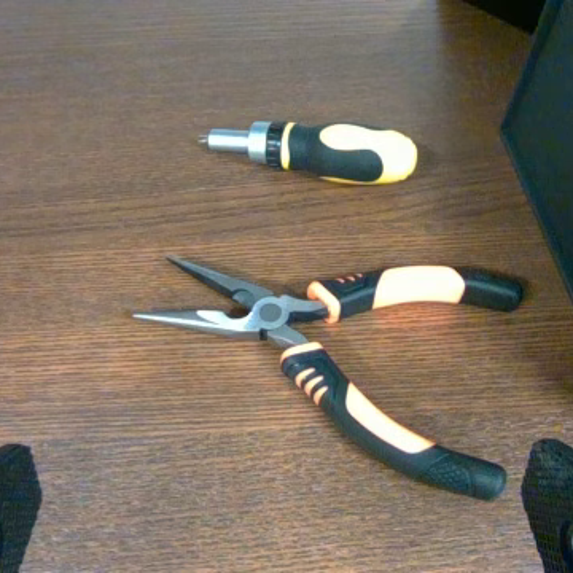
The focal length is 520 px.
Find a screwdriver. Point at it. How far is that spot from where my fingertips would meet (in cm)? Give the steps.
Where the fingertips would meet: pixel (280, 470), depth ≈ 9.5 cm
Screwdriver: pixel (352, 153), depth ≈ 25.1 cm
Ahead = object depth - fingertip depth = 25.1 - 9.5 = 15.6 cm
Right of the fingertips ≈ 3.4 cm
Down from the fingertips ≈ -9.9 cm
Straight-line distance = √(ahead² + right² + down²) = √(15.6² + 3.4² + (-9.9)²) = 18.8 cm
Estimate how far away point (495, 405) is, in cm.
20.7
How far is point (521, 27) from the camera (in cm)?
35.0
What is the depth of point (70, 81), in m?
0.334
